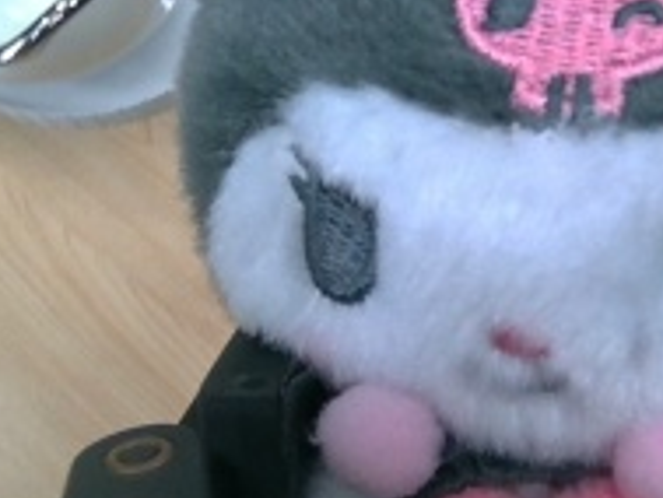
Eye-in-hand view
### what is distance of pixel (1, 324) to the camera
0.331 metres

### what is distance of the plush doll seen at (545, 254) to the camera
0.062 metres

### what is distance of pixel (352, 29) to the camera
0.066 metres

